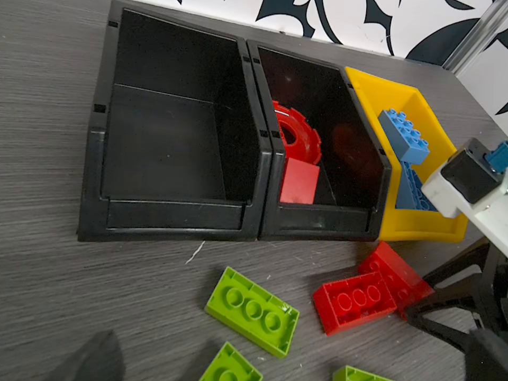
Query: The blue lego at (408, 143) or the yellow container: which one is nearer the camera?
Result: blue lego
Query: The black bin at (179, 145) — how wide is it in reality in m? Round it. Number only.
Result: 0.12
